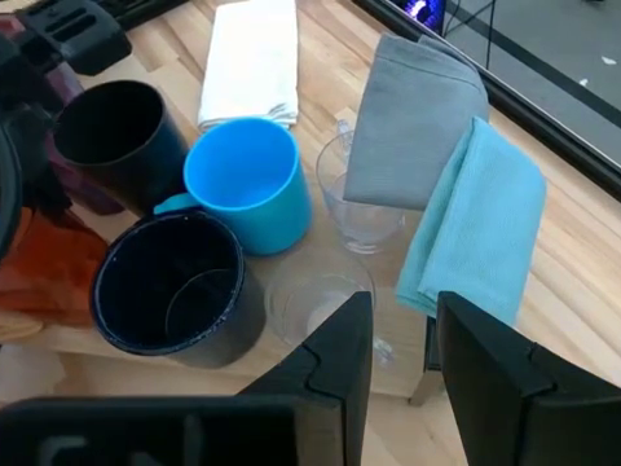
Q: Suppose the picture is spun 180°: on which side of the black cup does the bright blue mug @ (247, 181) land, right or left?
A: left
Q: Suppose the black cup got nudged directly away from the bright blue mug @ (247, 181). Would it move to the left or right in the image?
A: left
Q: If you read the image row by row starting at the bottom edge, which of the bright blue mug @ (247, 181) or the dark navy mug @ (172, 288) comes up first?
A: the dark navy mug
